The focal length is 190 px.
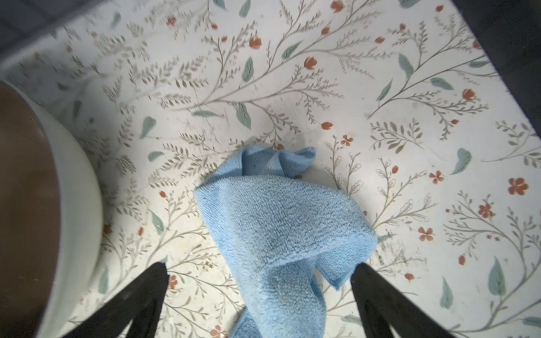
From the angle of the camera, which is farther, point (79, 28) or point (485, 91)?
point (79, 28)

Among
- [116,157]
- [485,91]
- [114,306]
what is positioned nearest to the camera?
[114,306]

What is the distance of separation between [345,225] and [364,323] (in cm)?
7.9

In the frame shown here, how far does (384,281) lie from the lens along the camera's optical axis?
0.266 feet

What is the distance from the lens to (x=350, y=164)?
20.7 cm

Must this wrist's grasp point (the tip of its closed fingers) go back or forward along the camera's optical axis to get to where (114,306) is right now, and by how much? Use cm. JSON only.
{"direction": "back", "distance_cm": 3.3}

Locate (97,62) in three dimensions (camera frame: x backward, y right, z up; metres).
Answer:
(-0.275, -0.240, 0.140)

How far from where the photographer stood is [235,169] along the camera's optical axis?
207mm

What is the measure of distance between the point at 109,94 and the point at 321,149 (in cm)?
29.5

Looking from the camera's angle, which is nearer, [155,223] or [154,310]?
[154,310]

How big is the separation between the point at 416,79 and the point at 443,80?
0.027 meters

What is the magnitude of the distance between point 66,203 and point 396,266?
12.02 inches

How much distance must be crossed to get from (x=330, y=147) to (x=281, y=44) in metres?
0.135

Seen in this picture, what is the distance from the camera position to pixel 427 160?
0.197 m

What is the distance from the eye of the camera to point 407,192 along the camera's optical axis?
196 mm

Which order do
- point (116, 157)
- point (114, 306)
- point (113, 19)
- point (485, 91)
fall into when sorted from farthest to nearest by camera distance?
point (113, 19)
point (116, 157)
point (485, 91)
point (114, 306)

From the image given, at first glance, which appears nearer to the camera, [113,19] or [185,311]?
[185,311]

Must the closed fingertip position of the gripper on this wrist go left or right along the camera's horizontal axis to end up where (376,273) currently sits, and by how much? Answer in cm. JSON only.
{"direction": "right", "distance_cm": 5.1}

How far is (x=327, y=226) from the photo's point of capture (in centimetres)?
15.7

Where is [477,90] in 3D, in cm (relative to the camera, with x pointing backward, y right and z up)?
(-19.7, 22.5, 7.3)

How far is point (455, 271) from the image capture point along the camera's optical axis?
18.2 centimetres

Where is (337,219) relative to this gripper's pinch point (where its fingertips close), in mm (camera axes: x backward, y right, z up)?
(-66, 64, 8)

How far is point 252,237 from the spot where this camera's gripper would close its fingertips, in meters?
0.062

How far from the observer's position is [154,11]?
0.270 meters

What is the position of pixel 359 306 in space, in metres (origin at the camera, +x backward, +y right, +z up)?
(-0.094, 0.048, -0.065)

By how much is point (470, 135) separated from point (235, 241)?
0.256 metres

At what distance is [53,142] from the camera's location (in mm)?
165
